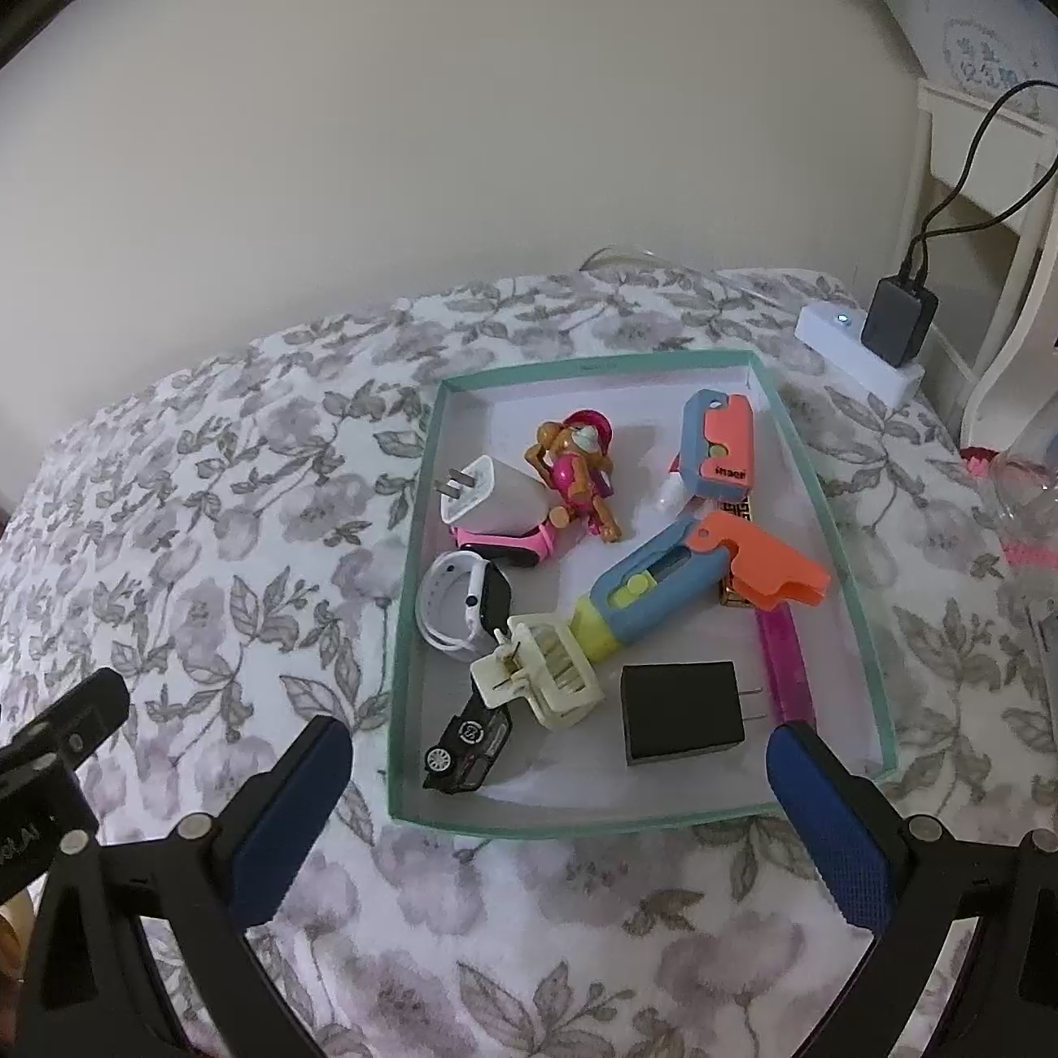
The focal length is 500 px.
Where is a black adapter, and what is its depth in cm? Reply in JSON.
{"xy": [901, 313], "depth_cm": 26.7}
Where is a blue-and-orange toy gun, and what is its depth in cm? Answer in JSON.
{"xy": [684, 560], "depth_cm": 25.2}
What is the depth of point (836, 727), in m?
0.21
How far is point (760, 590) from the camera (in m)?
0.22
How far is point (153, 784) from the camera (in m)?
0.23
